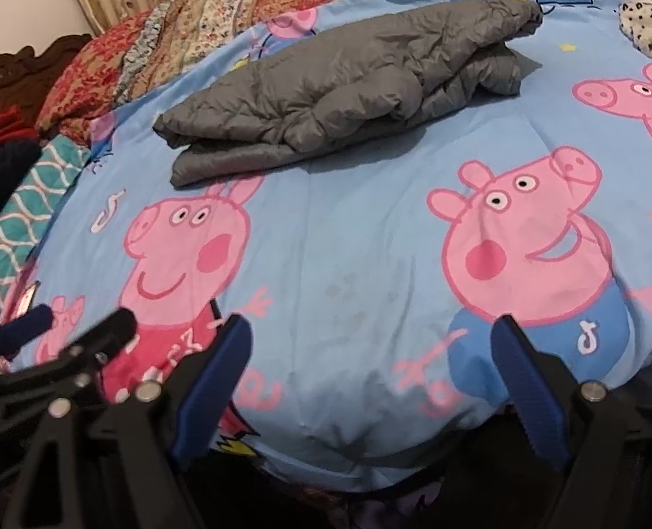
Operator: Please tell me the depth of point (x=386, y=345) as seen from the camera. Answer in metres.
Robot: It's roughly 0.226 m from the lens.
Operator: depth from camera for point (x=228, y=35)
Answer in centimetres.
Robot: 65.2 cm from the camera.
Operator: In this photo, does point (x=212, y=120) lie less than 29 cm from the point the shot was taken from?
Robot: no
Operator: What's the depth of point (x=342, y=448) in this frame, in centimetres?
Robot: Looks like 24.3 cm.
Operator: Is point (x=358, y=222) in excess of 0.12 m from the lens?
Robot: yes
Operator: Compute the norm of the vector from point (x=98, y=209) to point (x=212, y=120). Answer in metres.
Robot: Somewhere around 0.369 m.
